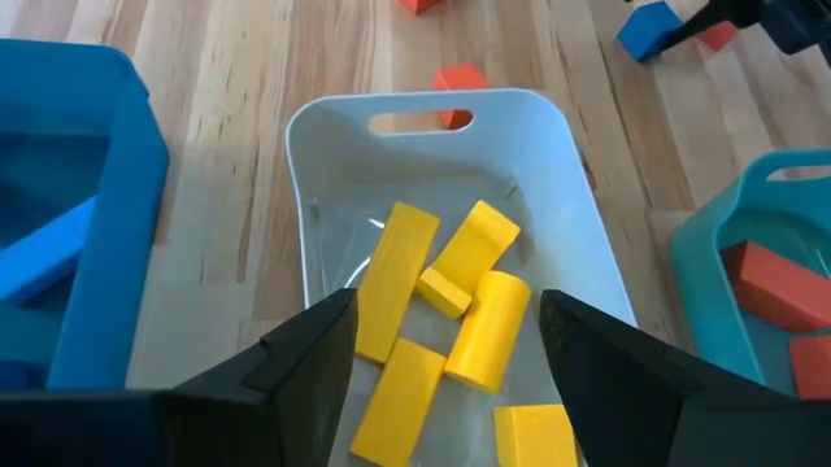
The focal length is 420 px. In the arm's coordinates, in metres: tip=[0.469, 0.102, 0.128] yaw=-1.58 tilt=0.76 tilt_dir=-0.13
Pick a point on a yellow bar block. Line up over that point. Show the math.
Yellow bar block: at (483, 345)
Where the gripper would land: (413, 365)
Gap right in the image ≈ 0.035 m
Gap up in the image ≈ 0.008 m
Image right, in the arm's axes = (cos(yaw), sin(yaw)) = (cos(-1.58), sin(-1.58)) = (-0.009, -1.000)
Image up, in the arm's axes = (-sin(yaw), cos(yaw)) = (1.000, -0.009)
Move = gap right × image right + gap up × image up = 0.035 × (-0.009, -1.000) + 0.008 × (1.000, -0.009) = (0.008, -0.035) m
Target = tip + move = (0.469, 0.102) + (0.008, -0.035) = (0.477, 0.067) m
Length of the move = √(0.008² + (-0.035)²) = 0.036 m
Lined up already (within 0.02 m)? 0.036 ≥ 0.02, so no
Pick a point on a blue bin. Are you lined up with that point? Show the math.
Blue bin: at (82, 143)
Where the gripper would land: (413, 365)
Gap right in the image ≈ -0.204 m
Gap up in the image ≈ 0.128 m
Image right, in the arm's axes = (cos(yaw), sin(yaw)) = (cos(-1.58), sin(-1.58)) = (-0.009, -1.000)
Image up, in the arm's axes = (-sin(yaw), cos(yaw)) = (1.000, -0.009)
Move = gap right × image right + gap up × image up = -0.204 × (-0.009, -1.000) + 0.128 × (1.000, -0.009) = (0.130, 0.203) m
Target = tip + move = (0.469, 0.102) + (0.130, 0.203) = (0.599, 0.305) m
Length of the move = √(0.130² + 0.203²) = 0.241 m
Lined up (within 0.02 m)? 0.241 ≥ 0.02, so no
